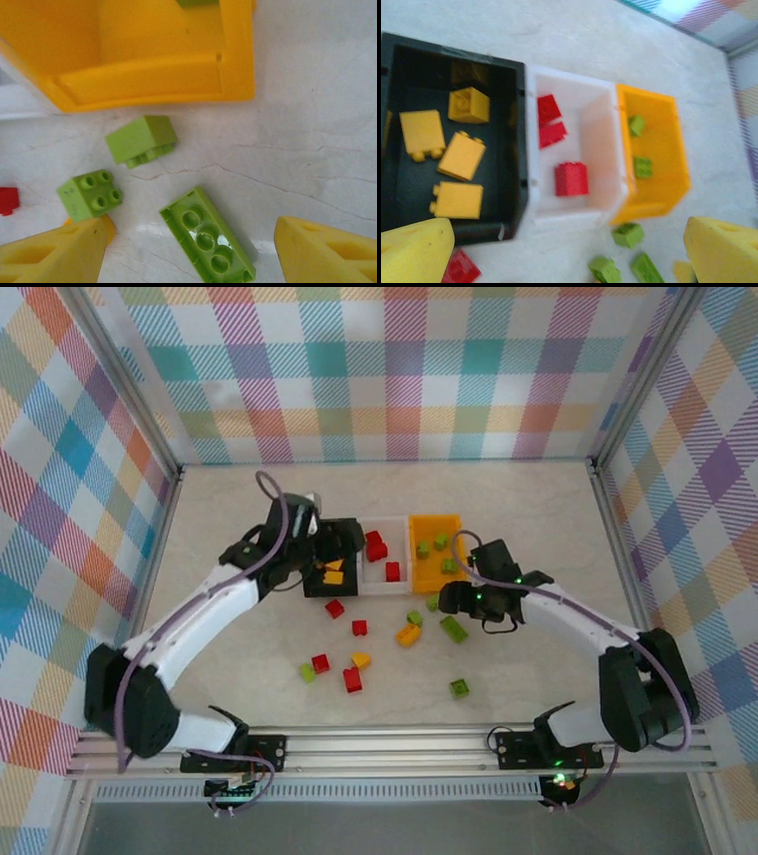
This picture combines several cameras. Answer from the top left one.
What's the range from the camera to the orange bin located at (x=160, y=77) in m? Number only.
0.113
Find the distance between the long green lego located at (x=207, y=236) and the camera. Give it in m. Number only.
0.148
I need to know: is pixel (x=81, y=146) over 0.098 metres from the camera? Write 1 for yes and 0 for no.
1
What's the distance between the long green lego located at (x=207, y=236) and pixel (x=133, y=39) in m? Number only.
0.140
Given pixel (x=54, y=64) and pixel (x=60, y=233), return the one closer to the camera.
pixel (x=60, y=233)
